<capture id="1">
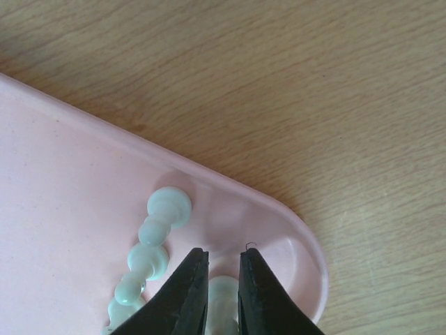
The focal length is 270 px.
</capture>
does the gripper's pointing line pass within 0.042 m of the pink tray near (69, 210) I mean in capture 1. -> No
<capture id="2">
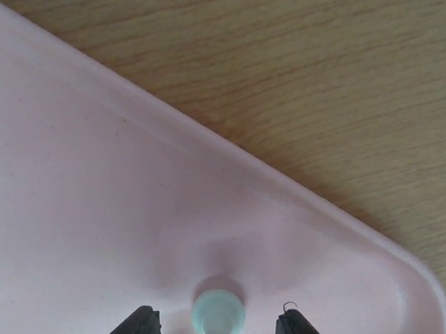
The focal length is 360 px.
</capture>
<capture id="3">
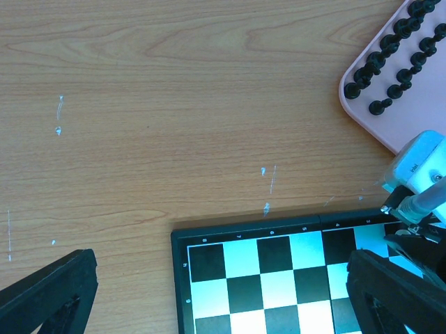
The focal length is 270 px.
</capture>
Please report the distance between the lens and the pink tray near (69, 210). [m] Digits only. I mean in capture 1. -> 0.106
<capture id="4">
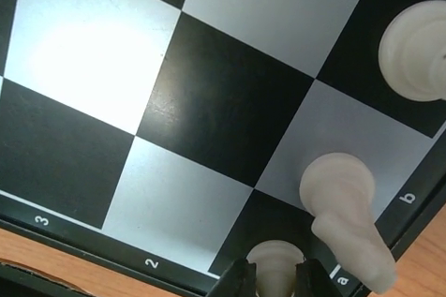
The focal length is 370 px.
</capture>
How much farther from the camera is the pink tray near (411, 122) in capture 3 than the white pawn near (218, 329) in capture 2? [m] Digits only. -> 0.196
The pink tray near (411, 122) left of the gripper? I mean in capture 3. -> No
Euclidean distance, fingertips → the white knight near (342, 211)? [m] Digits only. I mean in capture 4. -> 0.034
